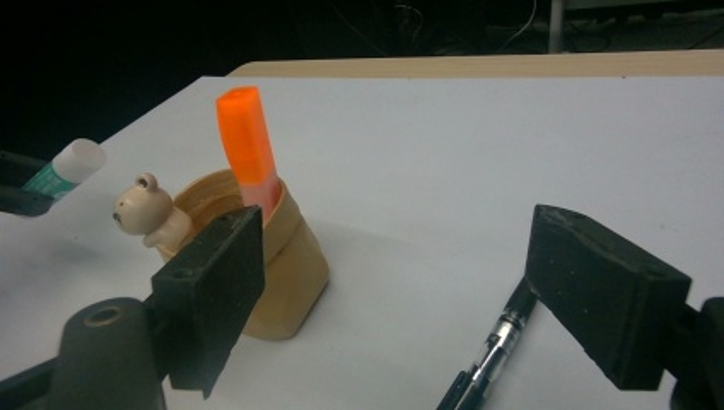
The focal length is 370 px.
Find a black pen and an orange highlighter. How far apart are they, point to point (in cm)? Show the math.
Black pen: pixel (492, 351), depth ≈ 16.8 cm
Orange highlighter: pixel (248, 142), depth ≈ 16.4 cm
Offset across the image ≈ 14.4 cm
Depth offset = 16.8 - 16.4 = 0.4 cm
Straight-line distance = √(offset across the image² + depth offset²) = √(14.4² + 0.4²) = 14.4 cm
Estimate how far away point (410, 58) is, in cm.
50.0
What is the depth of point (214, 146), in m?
0.42
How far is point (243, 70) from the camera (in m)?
0.66
